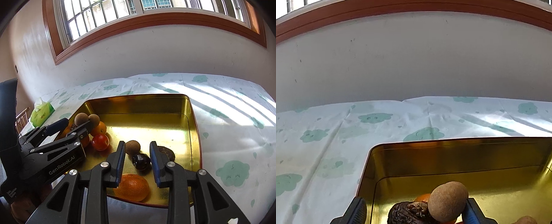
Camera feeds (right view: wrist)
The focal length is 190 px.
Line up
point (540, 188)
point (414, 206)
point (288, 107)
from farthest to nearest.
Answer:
1. point (288, 107)
2. point (540, 188)
3. point (414, 206)

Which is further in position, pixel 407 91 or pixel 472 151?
pixel 407 91

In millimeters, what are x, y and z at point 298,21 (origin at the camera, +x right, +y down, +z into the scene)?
(-355, -311, 458)

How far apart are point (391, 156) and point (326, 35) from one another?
18.93 inches

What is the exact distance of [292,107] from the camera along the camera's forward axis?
0.583 meters

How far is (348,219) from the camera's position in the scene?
0.262 ft

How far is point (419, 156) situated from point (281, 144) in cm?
28.3

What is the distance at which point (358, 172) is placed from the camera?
219 mm

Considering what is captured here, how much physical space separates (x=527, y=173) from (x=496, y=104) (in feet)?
0.740

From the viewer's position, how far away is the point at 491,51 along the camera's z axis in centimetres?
49.7

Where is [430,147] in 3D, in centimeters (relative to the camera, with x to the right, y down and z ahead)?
(1.7, 3.7, 19.1)

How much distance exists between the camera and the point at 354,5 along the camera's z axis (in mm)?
450

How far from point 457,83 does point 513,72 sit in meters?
0.185

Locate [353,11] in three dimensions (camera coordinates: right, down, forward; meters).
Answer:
(-0.166, -0.298, 0.457)

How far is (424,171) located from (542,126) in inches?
10.97

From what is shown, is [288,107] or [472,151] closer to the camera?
[472,151]

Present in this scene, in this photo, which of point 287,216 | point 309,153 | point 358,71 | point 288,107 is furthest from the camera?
point 288,107

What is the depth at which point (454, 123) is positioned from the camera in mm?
322

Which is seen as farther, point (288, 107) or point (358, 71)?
point (288, 107)

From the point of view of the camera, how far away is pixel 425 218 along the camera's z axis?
0.335ft

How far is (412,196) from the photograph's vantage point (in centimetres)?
18.0

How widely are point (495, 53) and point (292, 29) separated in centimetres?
63.1

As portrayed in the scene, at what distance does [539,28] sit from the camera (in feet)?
1.464
